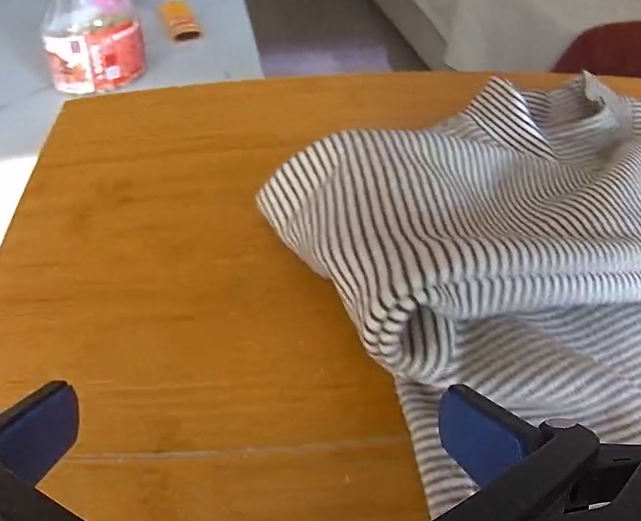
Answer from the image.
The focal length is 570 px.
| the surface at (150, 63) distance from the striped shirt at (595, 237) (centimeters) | 59.9 |
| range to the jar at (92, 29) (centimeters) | 54.7 |
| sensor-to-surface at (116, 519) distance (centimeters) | 15.6 |
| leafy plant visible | nope |
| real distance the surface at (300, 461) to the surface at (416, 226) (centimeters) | 8.9 |
